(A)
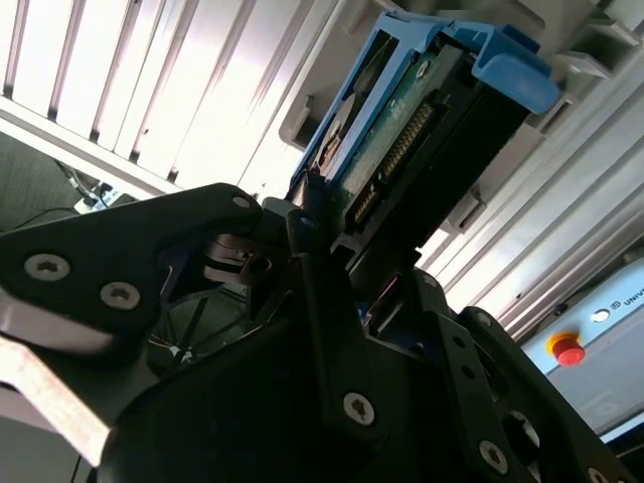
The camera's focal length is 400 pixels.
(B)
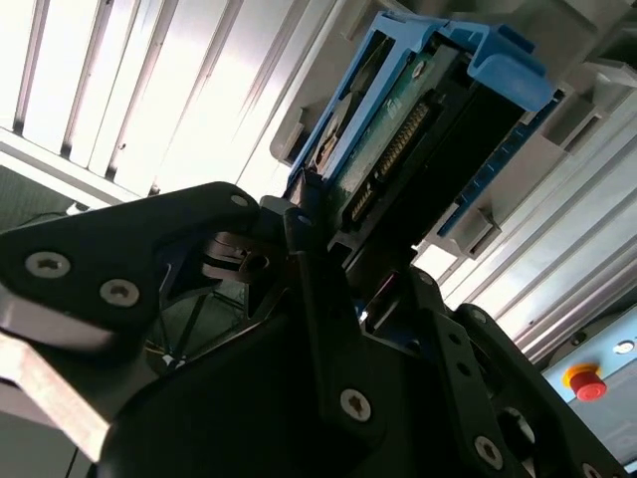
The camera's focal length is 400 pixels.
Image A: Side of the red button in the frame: right.
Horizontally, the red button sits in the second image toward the right.
